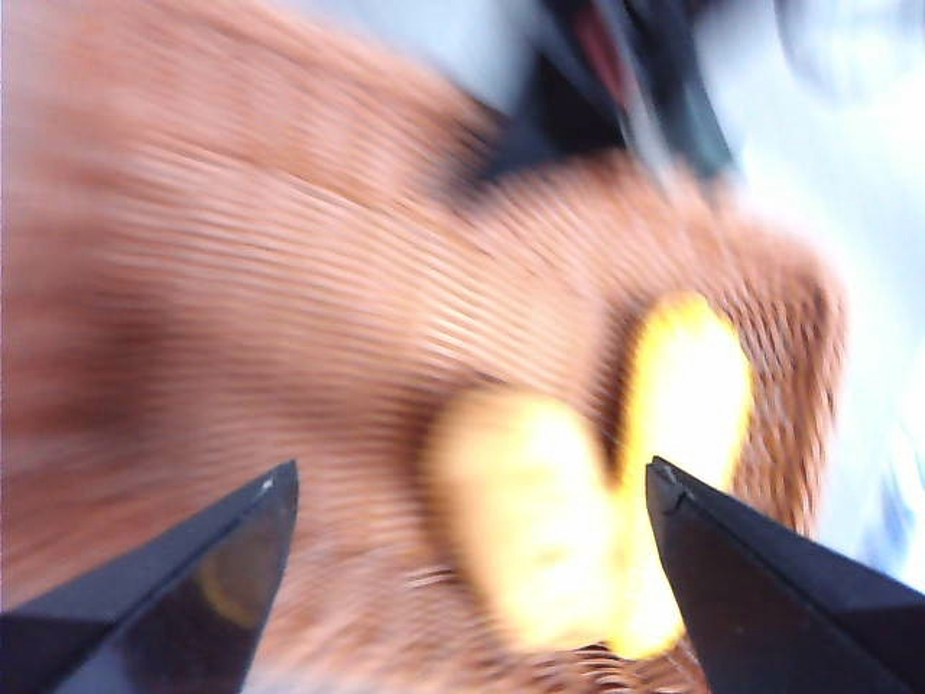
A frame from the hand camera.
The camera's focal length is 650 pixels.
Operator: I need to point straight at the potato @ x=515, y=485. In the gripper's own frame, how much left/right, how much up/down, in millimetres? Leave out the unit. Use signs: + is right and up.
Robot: [14, -49]
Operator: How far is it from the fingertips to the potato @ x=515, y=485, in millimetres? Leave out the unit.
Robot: 92
